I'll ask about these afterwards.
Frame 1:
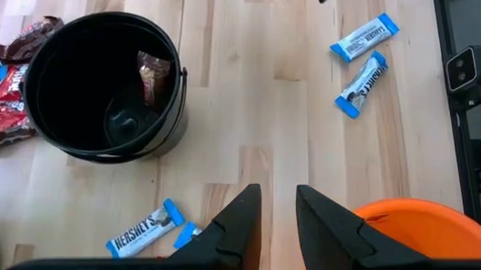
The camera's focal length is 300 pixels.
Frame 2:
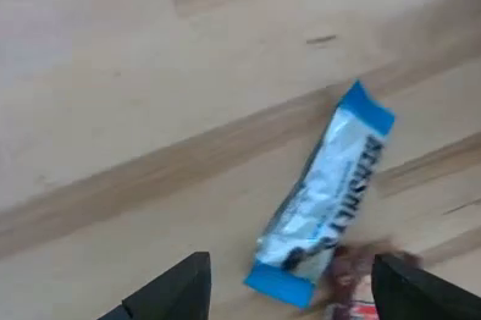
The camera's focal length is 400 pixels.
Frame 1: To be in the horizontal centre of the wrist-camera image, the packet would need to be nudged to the left.
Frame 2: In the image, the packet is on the right.
